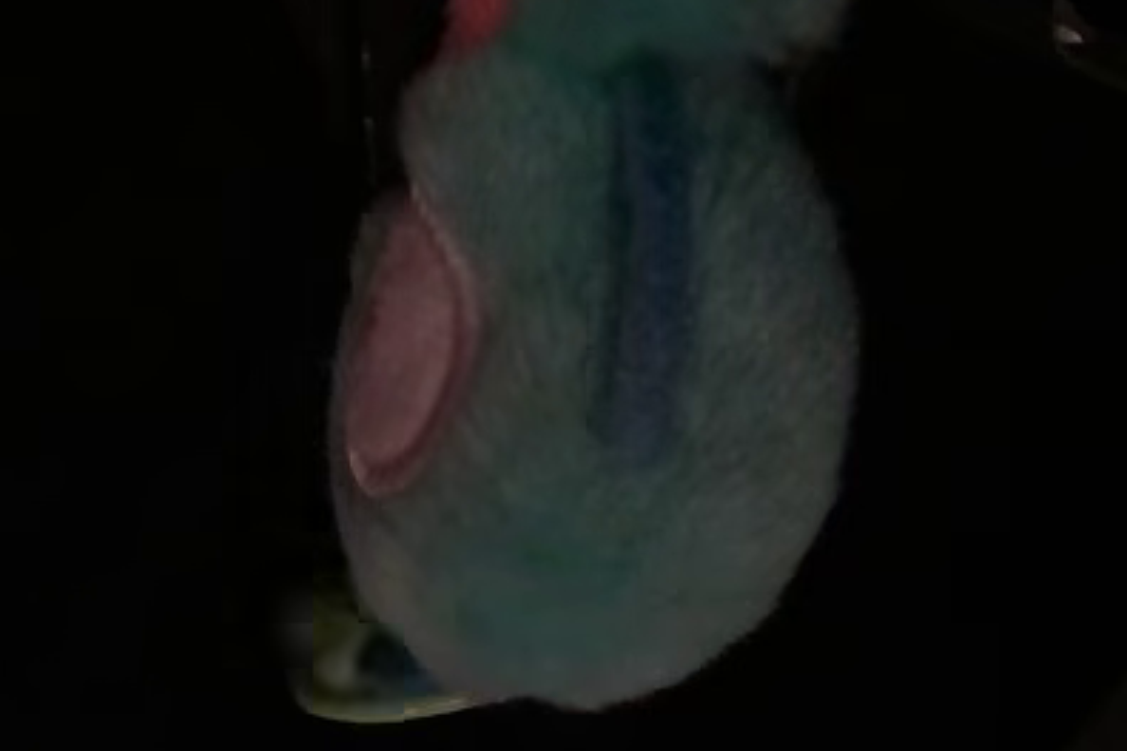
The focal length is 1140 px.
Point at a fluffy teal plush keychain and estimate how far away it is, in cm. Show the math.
Location: (596, 368)
Endpoints: (401, 155), (832, 222)
Apparent span = √((832 - 401)² + (222 - 155)²) = 436 px
Physical span ≈ 2.8 cm
Distance = focal length × physical span / apparent span = 1140 × 2.8 / 436 = 7.3 cm
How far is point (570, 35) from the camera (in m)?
0.07
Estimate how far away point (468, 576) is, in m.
0.08
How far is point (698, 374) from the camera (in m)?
0.07
